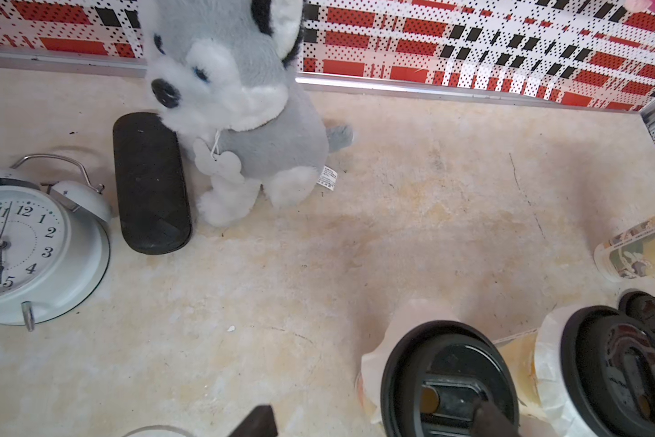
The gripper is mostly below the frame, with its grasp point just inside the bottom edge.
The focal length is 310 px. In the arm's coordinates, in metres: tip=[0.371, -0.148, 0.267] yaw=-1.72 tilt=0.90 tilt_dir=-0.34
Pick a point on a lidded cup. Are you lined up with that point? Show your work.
Lidded cup: at (426, 379)
Where the gripper would land if lowered vertically: (315, 398)
Offset right in the image ≈ 0.048 m
Offset up in the image ≈ 0.012 m
Image right, in the arm's axes = (cos(yaw), sin(yaw)) = (cos(-1.72), sin(-1.72)) = (-0.149, -0.989)
Image up, in the arm's axes = (-sin(yaw), cos(yaw)) = (0.989, -0.149)
Move = offset right × image right + offset up × image up = 0.048 × (-0.149, -0.989) + 0.012 × (0.989, -0.149) = (0.005, -0.049) m
Target = tip + move = (0.371, -0.148) + (0.005, -0.049) = (0.376, -0.197) m
Distance to move = √(0.005² + (-0.049)²) = 0.049 m
Lined up (within 0.02 m)? 0.049 ≥ 0.02, so no
